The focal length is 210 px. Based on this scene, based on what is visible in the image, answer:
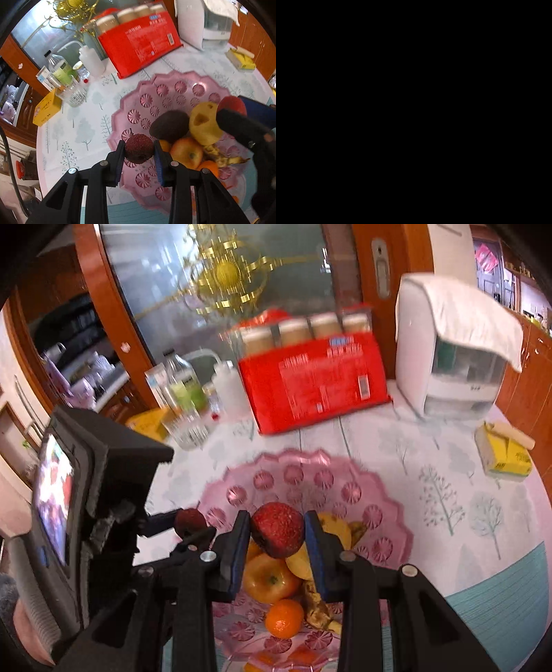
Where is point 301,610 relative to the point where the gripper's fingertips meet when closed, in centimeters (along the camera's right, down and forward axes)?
(2.3, 11.2, 4.1)

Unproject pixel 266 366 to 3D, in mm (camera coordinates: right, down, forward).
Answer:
(-17, -160, 333)

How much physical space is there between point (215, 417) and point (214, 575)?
475 millimetres

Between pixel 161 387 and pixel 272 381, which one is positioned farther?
pixel 161 387

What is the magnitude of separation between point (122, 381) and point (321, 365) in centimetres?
154.6

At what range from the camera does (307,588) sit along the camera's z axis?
7.94 inches

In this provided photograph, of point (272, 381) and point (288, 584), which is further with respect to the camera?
point (272, 381)

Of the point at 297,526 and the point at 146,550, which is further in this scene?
the point at 146,550

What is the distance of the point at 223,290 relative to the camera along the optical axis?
0.363 metres

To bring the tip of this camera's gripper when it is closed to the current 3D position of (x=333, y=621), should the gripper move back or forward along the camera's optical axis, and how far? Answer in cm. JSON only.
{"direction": "forward", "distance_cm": 2.8}

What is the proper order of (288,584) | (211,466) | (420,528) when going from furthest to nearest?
(211,466), (420,528), (288,584)

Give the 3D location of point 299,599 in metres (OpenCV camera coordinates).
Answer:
(0.025, 0.154, 0.197)

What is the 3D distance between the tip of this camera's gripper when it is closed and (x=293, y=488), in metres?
0.171

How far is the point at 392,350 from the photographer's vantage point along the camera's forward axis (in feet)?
1.349

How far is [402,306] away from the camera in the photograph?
27.2 cm

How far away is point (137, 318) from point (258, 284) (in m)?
0.353

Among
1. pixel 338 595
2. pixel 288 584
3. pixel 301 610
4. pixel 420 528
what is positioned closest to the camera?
pixel 338 595

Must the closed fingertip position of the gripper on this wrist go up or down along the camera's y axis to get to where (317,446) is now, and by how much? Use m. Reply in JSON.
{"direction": "up", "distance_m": 0.063}

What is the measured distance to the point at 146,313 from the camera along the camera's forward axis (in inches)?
15.39

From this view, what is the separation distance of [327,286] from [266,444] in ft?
1.335

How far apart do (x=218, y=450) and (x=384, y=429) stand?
1.114ft

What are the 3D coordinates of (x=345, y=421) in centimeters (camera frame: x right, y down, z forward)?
(14.0, -8.0, 40.5)

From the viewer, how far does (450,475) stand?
273mm

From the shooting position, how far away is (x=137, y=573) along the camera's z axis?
62 mm

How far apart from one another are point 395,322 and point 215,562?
557 millimetres

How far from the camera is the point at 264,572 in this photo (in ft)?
0.663

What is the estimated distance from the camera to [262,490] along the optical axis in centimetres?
30.1
